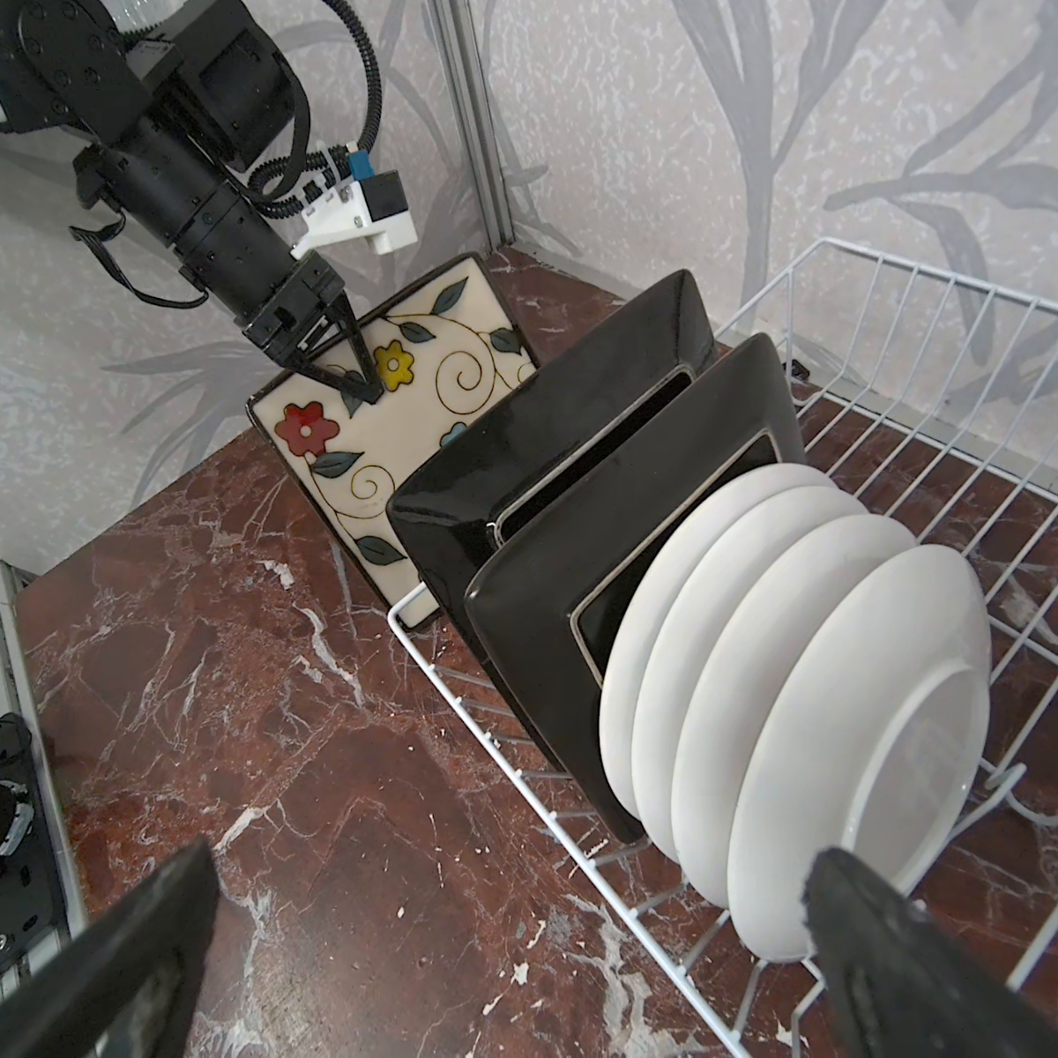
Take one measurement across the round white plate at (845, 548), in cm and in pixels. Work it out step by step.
True size: about 16.4 cm
Edges: (678, 858), (855, 515)
Apparent size = sqrt((855 - 678)^2 + (858 - 515)^2) = 386 px
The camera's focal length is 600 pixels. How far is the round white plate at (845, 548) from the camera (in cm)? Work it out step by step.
Distance = focal length * true size / apparent size = 600 * 16.4 / 386 = 25.5 cm
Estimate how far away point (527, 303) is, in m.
0.726
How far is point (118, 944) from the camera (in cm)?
7.2
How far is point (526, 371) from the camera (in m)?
0.500
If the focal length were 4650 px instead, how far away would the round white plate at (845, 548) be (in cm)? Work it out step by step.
Distance = focal length * true size / apparent size = 4650 * 16.4 / 386 = 197.6 cm
